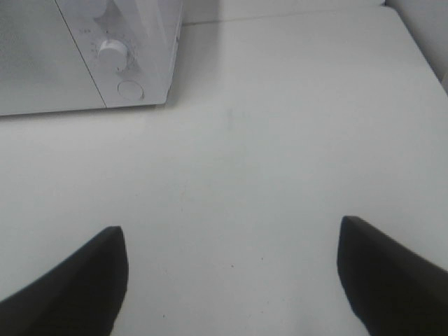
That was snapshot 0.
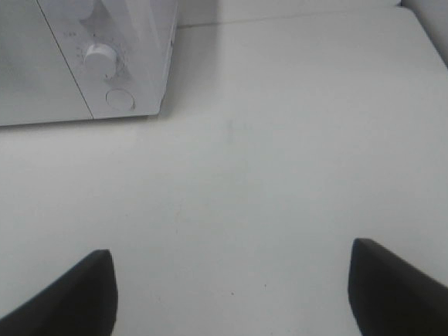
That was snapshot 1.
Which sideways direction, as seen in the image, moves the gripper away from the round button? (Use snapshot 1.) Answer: Right.
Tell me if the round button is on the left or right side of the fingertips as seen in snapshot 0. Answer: Left.
